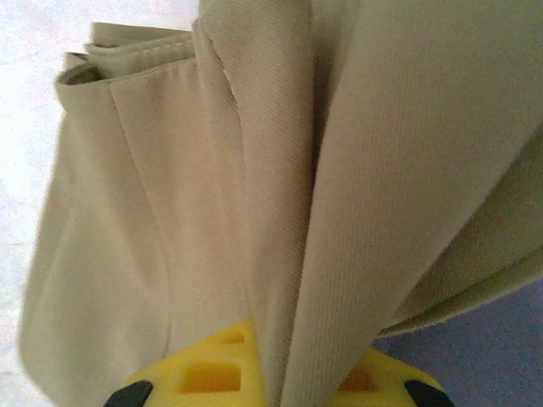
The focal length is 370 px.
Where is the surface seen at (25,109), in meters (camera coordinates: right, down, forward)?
(-0.192, -0.073, 0.286)

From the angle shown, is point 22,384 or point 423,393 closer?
point 423,393

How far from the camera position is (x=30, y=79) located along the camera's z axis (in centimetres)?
28.1

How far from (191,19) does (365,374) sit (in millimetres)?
234

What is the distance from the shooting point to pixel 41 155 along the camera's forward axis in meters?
0.285

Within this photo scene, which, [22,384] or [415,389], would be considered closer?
[415,389]

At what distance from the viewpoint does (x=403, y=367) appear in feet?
0.220

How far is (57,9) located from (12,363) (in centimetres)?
29.4

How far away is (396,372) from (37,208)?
30.9 centimetres

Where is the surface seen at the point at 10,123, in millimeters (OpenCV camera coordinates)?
(-208, -64, 292)

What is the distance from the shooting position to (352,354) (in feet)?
0.207

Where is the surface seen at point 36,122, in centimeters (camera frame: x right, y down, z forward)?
(-18.2, -6.3, 28.4)

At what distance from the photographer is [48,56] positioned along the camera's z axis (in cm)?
27.3

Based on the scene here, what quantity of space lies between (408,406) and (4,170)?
0.347 metres

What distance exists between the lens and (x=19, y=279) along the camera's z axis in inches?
12.09

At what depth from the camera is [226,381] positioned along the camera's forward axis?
0.236ft

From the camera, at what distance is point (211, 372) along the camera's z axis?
7.1cm

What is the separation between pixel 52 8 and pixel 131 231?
0.653 feet

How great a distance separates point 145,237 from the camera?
0.606 ft

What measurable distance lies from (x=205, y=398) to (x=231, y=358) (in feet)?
0.043
